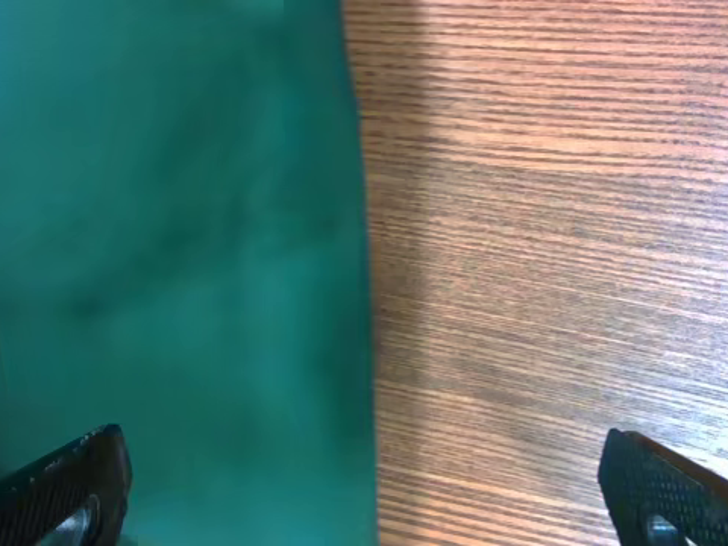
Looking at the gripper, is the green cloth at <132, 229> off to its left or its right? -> left
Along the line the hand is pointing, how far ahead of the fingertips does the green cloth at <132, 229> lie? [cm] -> about 11.0 cm
